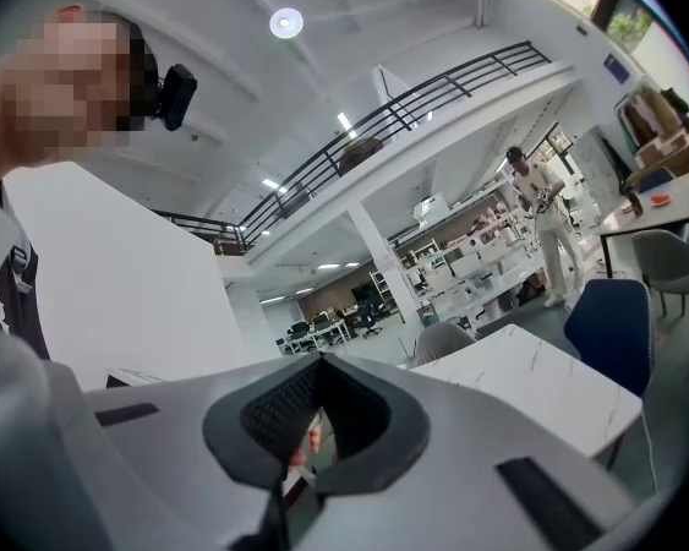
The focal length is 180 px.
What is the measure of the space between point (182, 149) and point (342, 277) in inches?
230.83

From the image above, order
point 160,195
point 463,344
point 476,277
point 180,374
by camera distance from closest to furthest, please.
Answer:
point 180,374
point 463,344
point 476,277
point 160,195

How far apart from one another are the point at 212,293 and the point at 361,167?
7.986 ft

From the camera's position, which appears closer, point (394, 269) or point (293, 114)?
point (394, 269)

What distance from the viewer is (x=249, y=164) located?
391.5 cm

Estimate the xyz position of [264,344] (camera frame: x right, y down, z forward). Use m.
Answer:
(-1.997, 1.790, 4.322)

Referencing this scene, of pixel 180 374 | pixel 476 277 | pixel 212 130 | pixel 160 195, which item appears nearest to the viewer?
pixel 180 374

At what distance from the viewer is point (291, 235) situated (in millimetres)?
3012

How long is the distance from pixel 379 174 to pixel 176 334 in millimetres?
2816

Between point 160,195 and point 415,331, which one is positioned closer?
point 415,331

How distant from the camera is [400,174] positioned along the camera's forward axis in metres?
2.319

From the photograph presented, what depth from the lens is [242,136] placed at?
10.659ft

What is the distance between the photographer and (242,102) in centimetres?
257.6

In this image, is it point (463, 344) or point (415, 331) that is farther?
point (415, 331)

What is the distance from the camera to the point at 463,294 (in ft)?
8.161

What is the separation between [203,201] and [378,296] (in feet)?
20.459

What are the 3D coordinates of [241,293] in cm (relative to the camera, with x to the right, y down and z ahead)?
(-269.0, 49.2, 442.4)

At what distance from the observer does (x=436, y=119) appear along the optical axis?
1966 millimetres

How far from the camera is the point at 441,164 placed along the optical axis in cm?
272.0

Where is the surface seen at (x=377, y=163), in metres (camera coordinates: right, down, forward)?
(0.486, -1.556, 2.327)

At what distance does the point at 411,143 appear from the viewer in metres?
2.147

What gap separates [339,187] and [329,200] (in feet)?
0.784

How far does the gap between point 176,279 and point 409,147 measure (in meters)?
2.986
